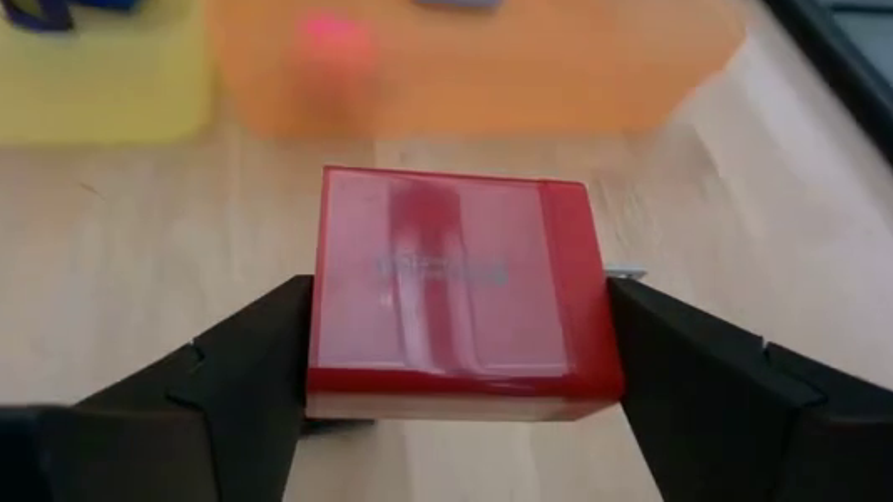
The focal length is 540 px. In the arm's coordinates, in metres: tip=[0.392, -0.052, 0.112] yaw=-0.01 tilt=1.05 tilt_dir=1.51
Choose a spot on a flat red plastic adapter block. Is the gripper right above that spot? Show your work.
Flat red plastic adapter block: at (455, 288)
Spot straight below the gripper: (455, 296)
Offset right in the image ~ -0.002 m
Offset up in the image ~ -0.005 m
Image right, in the arm's axes = (cos(yaw), sin(yaw)) = (cos(-0.01), sin(-0.01)) = (1.000, -0.010)
Image up, in the arm's axes = (-sin(yaw), cos(yaw)) = (0.010, 1.000)
Move = offset right * image right + offset up * image up = -0.002 * (1.000, -0.010) + (-0.005) * (0.010, 1.000) = (-0.002, -0.005) m
Target = tip + move = (0.392, -0.052) + (-0.002, -0.005) = (0.390, -0.057) m
Distance to move = sqrt((-0.002)**2 + (-0.005)**2) = 0.005 m
Lined up (within 0.02 m)? 0.005 < 0.02, so yes
